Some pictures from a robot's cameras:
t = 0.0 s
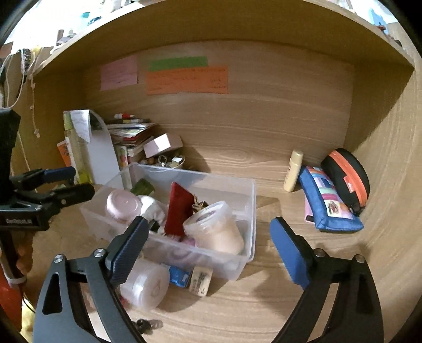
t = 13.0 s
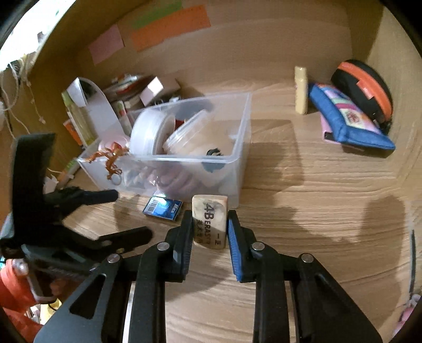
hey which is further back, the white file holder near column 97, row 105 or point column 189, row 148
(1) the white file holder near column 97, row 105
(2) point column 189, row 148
1
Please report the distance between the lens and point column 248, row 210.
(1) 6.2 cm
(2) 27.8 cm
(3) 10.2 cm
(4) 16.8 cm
4
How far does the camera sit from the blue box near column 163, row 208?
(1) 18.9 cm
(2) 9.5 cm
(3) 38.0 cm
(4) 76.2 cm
1
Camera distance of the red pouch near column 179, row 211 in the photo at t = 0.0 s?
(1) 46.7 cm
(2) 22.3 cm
2
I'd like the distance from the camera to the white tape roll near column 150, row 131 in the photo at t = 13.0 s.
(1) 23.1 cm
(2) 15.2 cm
2
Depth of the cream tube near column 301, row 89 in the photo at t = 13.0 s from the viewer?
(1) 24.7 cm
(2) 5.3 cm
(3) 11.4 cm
1
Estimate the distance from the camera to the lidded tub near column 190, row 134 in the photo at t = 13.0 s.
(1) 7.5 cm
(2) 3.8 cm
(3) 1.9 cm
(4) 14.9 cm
4
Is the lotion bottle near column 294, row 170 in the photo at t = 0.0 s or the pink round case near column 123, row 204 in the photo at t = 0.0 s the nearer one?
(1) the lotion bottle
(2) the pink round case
2
